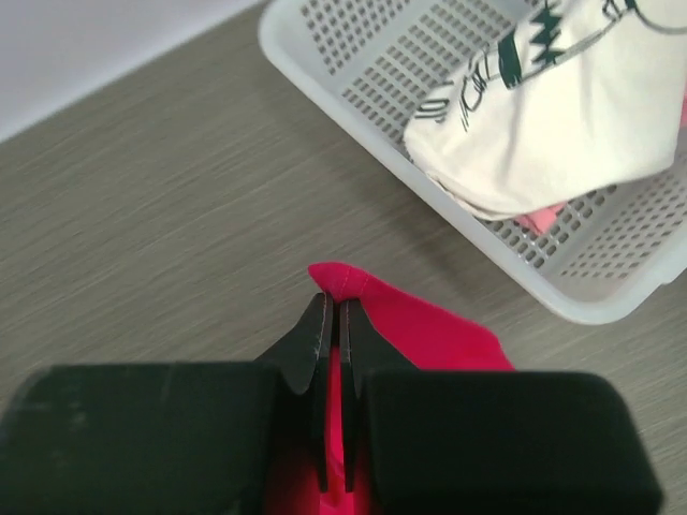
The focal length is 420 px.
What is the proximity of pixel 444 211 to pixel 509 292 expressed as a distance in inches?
5.19

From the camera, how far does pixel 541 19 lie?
0.315 m

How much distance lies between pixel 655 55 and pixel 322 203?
0.921 feet

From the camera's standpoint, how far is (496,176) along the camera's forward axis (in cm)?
33.7

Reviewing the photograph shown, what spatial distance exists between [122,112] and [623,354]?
0.550 meters

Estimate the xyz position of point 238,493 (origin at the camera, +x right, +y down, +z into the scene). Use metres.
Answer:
(-0.008, 0.019, 0.033)

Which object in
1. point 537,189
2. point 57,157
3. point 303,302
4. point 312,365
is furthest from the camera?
point 57,157

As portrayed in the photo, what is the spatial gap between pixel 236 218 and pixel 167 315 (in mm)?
118

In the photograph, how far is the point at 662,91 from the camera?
0.300 meters

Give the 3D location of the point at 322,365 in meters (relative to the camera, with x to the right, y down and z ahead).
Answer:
(-0.005, 0.022, 0.086)

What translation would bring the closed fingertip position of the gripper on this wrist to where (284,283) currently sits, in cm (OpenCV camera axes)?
(-5.5, 0.8, 25.3)

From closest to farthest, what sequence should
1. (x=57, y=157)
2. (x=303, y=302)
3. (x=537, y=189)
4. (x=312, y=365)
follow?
(x=312, y=365) → (x=537, y=189) → (x=303, y=302) → (x=57, y=157)

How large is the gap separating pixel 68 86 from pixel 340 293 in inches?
19.49

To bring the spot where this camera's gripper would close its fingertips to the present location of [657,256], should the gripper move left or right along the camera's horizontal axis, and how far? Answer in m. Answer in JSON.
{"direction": "right", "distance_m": 0.203}

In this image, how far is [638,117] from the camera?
306 millimetres

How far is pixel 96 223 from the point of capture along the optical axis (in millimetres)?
442

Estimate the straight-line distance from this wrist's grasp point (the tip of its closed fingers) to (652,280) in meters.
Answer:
0.226

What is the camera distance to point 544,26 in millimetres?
312

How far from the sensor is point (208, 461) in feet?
0.100

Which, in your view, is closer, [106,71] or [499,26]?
[499,26]

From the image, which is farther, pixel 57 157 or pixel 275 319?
pixel 57 157

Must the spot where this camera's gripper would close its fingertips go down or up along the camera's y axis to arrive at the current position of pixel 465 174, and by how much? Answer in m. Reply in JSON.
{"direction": "up", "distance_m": 0.086}

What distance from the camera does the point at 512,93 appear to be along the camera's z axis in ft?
1.070

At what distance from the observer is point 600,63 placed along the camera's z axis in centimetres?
29.5

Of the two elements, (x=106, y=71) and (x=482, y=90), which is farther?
(x=106, y=71)

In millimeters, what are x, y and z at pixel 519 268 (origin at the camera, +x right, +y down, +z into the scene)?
(113, 8, 271)

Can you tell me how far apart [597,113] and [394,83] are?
18.7cm
